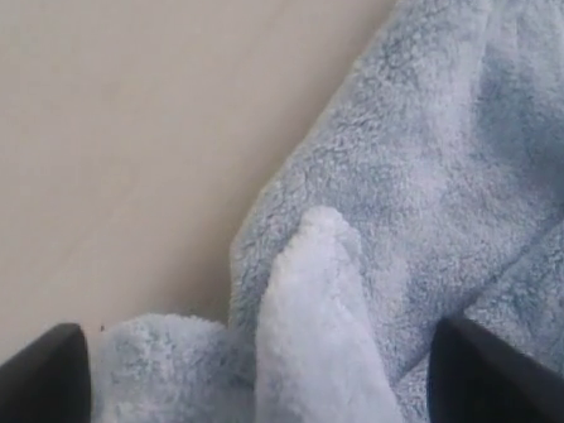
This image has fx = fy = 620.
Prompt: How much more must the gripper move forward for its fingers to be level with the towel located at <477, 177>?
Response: Roughly 7.6 centimetres

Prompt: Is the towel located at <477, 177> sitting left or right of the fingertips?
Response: Right

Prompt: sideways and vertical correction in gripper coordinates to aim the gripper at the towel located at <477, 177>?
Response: 6.2 centimetres to the right, 2.1 centimetres up

